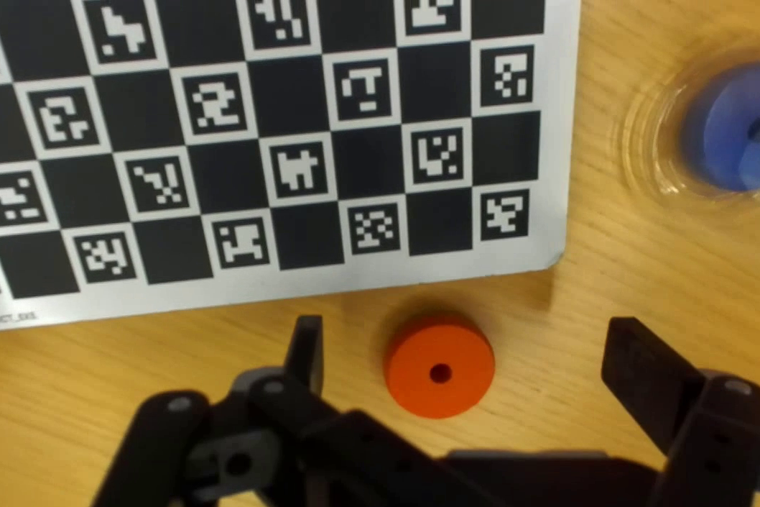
### Compute the position of the orange disc relative to the camera in cm. Axis convention: x right, y forward, z up.
2.5, 17.8, -3.5

